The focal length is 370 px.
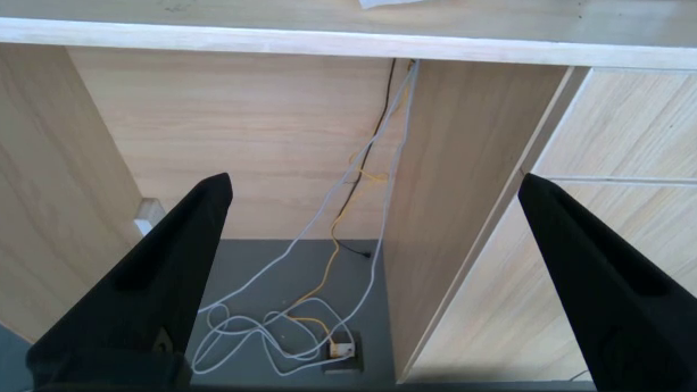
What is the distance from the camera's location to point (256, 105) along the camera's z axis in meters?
0.896

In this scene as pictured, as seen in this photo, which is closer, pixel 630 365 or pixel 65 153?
pixel 630 365

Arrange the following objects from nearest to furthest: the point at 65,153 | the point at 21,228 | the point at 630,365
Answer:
the point at 630,365, the point at 21,228, the point at 65,153

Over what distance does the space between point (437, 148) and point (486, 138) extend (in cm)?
20.5

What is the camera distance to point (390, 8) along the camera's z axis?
292 mm

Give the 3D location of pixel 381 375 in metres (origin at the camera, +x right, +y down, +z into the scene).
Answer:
(0.090, 0.485, 1.024)

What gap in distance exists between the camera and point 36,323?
2.397ft

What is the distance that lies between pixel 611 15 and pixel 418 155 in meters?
0.511

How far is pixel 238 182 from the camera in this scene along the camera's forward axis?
3.556 ft

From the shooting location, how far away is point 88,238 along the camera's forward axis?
0.861 metres

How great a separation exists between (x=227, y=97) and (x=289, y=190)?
0.325m

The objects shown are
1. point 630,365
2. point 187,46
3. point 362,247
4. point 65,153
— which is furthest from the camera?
point 362,247

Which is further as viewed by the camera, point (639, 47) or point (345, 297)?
point (345, 297)

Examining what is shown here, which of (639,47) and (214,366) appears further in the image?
(214,366)

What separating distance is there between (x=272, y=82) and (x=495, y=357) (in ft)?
2.479

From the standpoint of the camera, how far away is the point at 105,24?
0.250m

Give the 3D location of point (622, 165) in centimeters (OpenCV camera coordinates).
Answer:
(26.4, -2.9, 36.6)

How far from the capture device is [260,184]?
108.7 centimetres

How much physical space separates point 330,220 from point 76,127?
0.689m

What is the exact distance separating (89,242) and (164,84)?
0.394 meters

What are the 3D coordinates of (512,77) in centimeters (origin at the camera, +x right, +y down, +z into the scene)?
(18.1, -13.0, 42.2)

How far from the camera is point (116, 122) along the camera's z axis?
3.036ft

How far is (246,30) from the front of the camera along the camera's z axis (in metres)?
0.254
